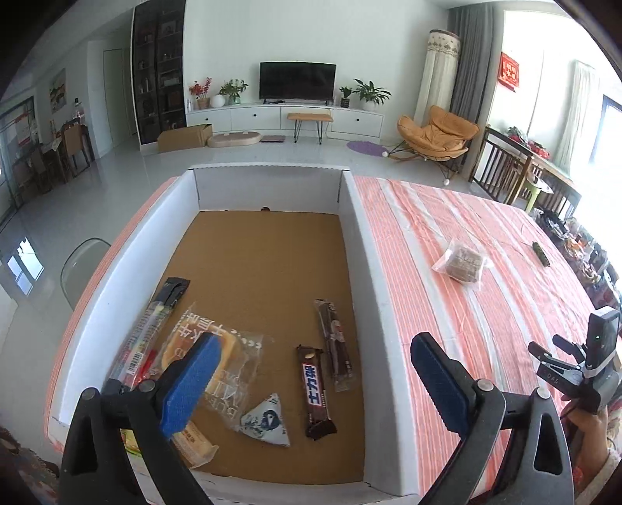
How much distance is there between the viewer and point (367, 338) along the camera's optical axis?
0.23 meters

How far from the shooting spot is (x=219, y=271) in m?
0.33

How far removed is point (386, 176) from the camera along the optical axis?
187.4 centimetres

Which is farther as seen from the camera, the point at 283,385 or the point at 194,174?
the point at 194,174

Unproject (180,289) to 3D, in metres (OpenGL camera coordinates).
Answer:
(-0.183, -0.031, -0.292)

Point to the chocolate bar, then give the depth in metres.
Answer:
(316, 390), 0.218 metres

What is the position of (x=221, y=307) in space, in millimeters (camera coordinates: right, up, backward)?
(-121, -52, -291)

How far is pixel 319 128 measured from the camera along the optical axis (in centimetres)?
236.3

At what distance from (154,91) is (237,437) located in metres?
3.48

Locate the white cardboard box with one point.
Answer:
(360,249)

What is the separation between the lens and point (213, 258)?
0.35 m

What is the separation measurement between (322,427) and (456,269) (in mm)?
326

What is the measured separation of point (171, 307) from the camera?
0.874ft

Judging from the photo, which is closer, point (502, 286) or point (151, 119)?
point (502, 286)

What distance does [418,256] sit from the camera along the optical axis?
394mm

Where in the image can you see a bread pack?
(220, 371)

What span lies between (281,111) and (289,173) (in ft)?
8.10

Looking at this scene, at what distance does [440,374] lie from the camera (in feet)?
0.25

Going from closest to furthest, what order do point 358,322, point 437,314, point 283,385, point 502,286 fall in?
point 283,385 < point 358,322 < point 437,314 < point 502,286

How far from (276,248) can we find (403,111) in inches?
117.08
